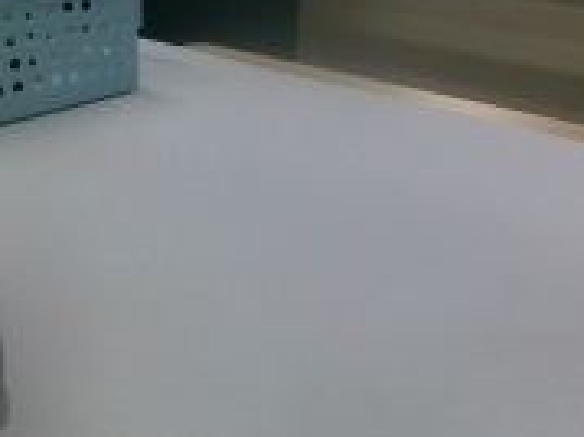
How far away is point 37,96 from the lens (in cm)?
49.1

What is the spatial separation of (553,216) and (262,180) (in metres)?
0.154

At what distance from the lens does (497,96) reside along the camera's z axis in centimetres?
159.3

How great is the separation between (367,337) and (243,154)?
0.195m

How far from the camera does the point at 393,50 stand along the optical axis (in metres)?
1.697

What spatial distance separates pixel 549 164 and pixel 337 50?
1411 millimetres

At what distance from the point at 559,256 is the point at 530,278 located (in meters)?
0.028

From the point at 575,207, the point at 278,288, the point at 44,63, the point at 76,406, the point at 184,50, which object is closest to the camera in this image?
the point at 76,406

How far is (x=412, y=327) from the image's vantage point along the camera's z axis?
0.273 metres

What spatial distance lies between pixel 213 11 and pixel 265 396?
1.157 meters

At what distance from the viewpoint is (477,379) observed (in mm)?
246

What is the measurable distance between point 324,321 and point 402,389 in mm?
48

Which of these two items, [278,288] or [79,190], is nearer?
[278,288]

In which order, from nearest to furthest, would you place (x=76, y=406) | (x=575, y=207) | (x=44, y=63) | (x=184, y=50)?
(x=76, y=406)
(x=575, y=207)
(x=44, y=63)
(x=184, y=50)

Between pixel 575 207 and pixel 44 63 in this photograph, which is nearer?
pixel 575 207

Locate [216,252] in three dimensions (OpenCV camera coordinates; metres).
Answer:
(-0.035, 0.016, 0.325)

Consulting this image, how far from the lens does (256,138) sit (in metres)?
0.461

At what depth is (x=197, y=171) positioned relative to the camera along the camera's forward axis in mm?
412

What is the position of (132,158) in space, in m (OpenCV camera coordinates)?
(-0.097, -0.036, 0.429)

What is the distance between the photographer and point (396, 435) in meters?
0.220

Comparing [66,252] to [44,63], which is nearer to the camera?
[66,252]

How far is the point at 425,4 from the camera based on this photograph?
1.611 metres

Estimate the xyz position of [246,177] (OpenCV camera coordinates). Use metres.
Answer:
(-0.026, -0.023, 0.403)
